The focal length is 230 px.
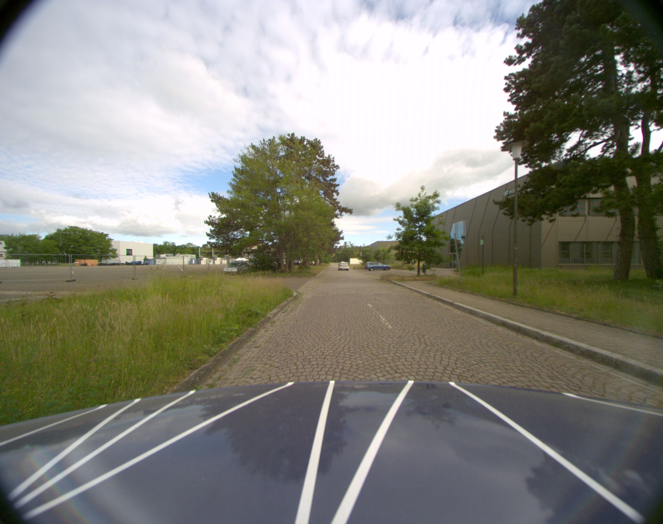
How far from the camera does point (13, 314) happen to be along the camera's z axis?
5123 millimetres

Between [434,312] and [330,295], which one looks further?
[330,295]

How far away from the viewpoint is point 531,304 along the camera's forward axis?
7.28 meters

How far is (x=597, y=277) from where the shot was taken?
1554cm

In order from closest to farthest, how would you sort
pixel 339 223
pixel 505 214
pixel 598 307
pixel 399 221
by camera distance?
pixel 598 307
pixel 505 214
pixel 399 221
pixel 339 223

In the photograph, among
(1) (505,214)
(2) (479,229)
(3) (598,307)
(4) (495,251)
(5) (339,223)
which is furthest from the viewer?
(2) (479,229)

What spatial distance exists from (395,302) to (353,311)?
250 cm

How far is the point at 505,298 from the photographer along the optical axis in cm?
857

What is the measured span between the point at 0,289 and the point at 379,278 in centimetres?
2557

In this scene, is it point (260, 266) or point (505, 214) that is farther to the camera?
point (260, 266)

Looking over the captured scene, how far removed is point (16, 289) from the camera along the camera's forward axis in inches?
529

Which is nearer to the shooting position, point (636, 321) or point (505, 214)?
point (636, 321)

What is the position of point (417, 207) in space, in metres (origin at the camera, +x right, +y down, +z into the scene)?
(6.86, -4.66, 18.87)

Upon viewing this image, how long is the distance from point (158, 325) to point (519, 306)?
32.0 feet

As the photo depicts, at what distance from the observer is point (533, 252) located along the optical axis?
22.5m

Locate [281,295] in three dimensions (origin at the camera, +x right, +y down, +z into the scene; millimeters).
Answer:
(-2050, 1210, 9258)

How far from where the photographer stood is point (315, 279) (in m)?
21.7

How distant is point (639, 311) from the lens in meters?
6.38

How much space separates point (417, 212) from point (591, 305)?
1367 cm

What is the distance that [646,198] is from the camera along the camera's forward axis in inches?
275

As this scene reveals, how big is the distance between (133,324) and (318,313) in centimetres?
475

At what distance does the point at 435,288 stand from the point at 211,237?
2785cm

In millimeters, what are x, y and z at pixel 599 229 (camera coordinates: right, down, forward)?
(24729, -3259, 21611)
